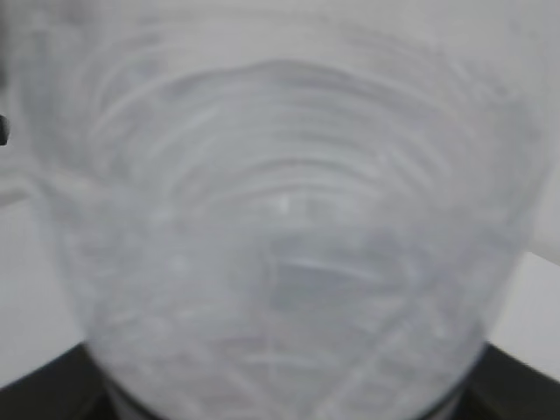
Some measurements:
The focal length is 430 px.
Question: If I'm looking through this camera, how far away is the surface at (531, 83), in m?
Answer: 0.358

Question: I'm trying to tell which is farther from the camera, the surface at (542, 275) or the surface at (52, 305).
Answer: surface at (542, 275)

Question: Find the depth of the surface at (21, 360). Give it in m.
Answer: 0.268

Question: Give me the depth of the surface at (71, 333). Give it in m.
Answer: 0.288

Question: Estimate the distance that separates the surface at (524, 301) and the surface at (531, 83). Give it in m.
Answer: 0.178

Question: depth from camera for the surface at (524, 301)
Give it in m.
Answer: 0.349

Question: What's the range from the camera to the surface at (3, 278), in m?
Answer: 0.323

